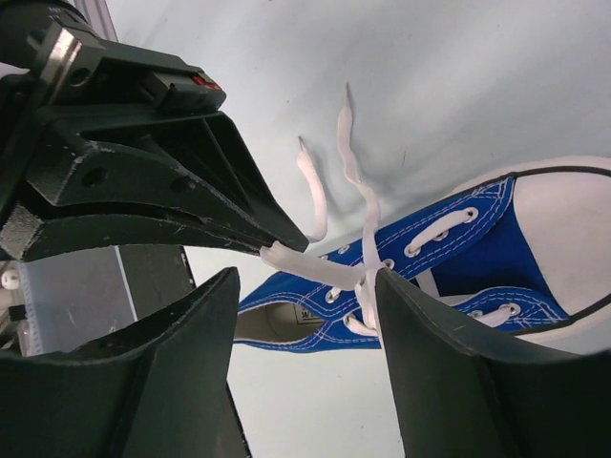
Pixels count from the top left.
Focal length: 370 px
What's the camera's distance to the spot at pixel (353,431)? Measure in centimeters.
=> 28.3 centimeters.
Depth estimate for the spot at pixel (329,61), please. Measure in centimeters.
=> 28.4 centimeters.
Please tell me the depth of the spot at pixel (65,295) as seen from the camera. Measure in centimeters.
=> 58.8 centimeters.
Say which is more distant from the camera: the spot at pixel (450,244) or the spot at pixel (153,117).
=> The spot at pixel (450,244).
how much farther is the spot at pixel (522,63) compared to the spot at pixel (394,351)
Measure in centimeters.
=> 9.1 centimeters.
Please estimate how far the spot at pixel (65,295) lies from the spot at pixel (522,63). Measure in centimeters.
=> 66.5 centimeters.
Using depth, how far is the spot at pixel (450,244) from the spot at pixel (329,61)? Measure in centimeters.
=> 17.7 centimeters.
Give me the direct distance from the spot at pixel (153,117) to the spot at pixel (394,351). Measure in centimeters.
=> 11.5 centimeters.
